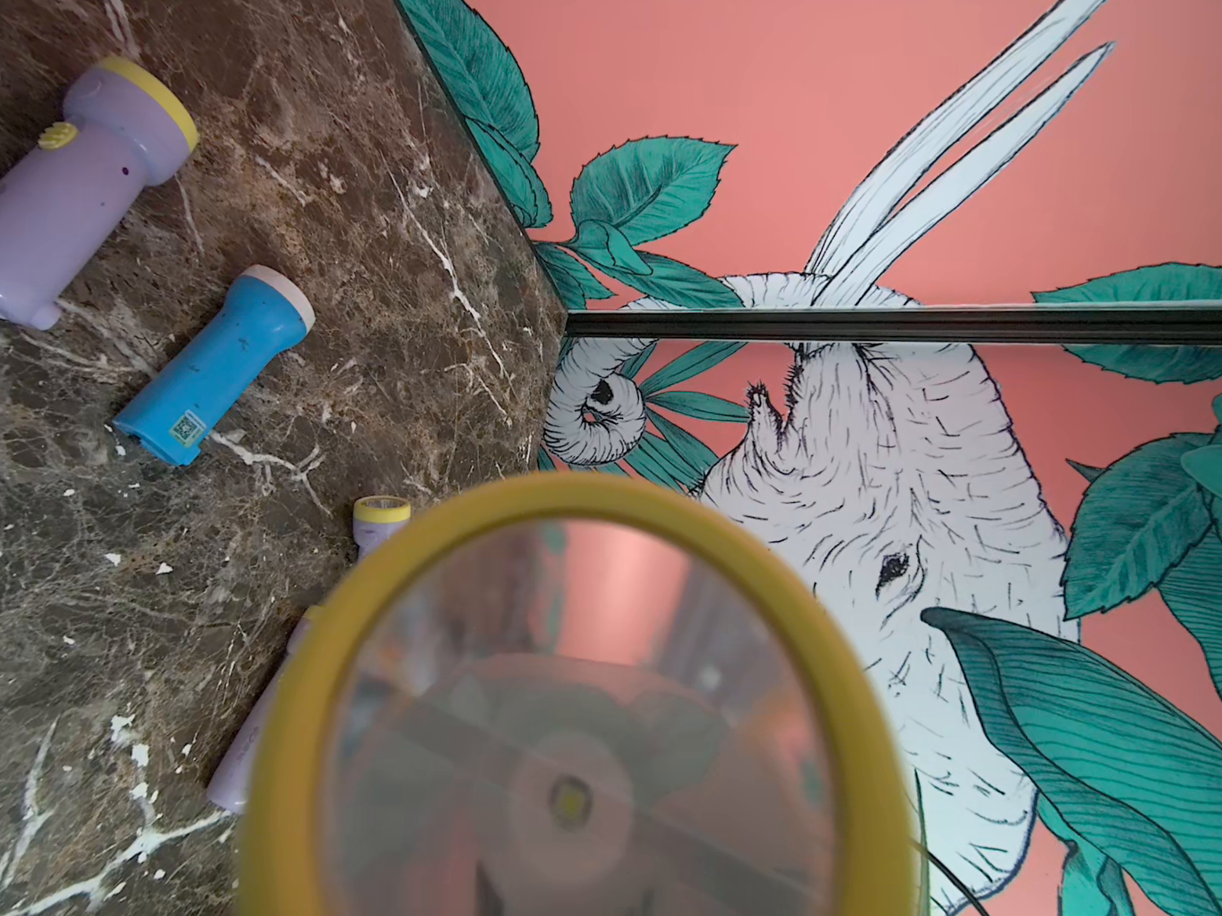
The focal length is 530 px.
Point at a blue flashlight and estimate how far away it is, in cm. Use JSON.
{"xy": [266, 319], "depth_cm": 31.4}
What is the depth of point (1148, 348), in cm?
65.5
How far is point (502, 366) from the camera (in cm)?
66.6
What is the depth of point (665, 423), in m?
0.829
